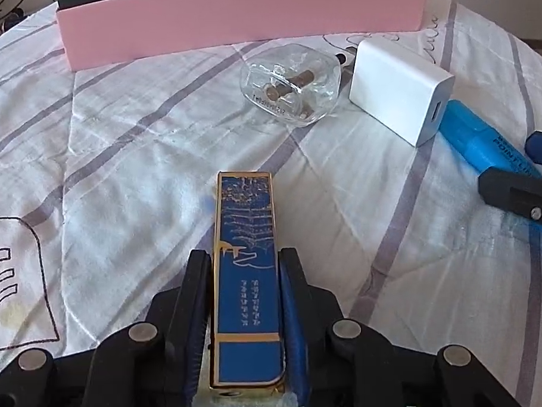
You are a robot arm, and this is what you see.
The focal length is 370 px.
For this image, determine the depth of the blue box near <245, 343>.
Answer:
About 3.5in
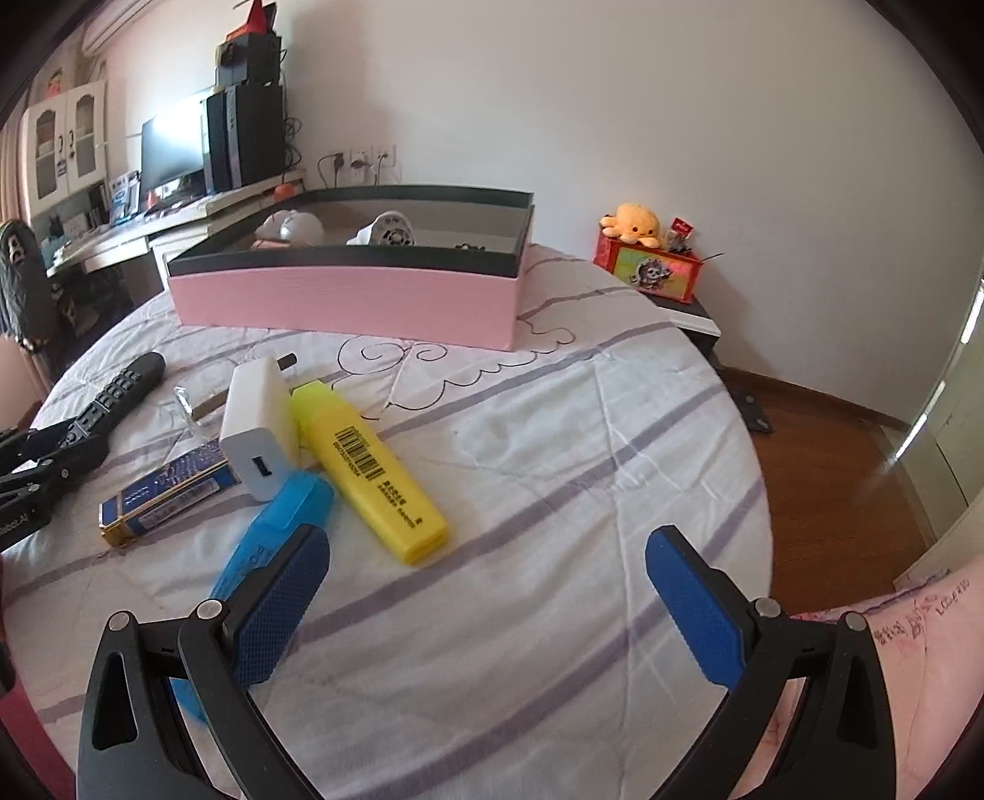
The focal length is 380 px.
For this image, determine the depth of the plush toy near <633, 223>.
Answer:
About 38.2in
